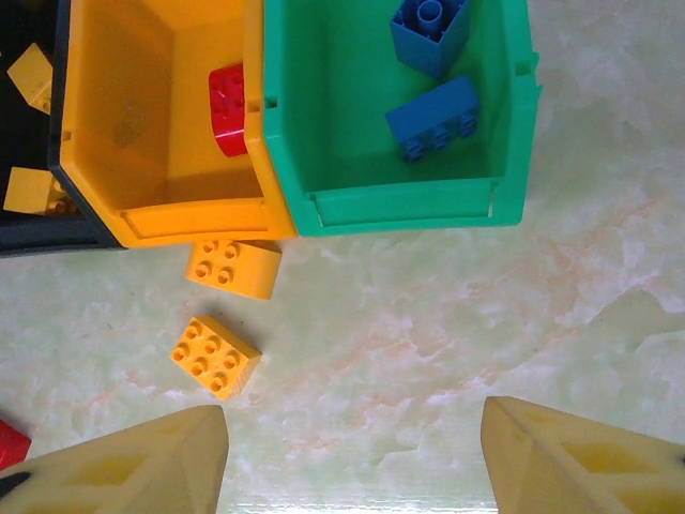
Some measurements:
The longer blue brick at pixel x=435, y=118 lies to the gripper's right.
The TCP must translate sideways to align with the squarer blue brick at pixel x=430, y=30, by 4.4 centimetres to the right.
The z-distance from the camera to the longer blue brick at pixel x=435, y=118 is 22.3 centimetres.
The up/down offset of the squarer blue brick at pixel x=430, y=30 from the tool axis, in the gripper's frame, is 9.0 centimetres up.
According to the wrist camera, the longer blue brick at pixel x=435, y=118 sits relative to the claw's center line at 4.6 centimetres up.
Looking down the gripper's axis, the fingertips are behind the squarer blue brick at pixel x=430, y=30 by 18.7 centimetres.
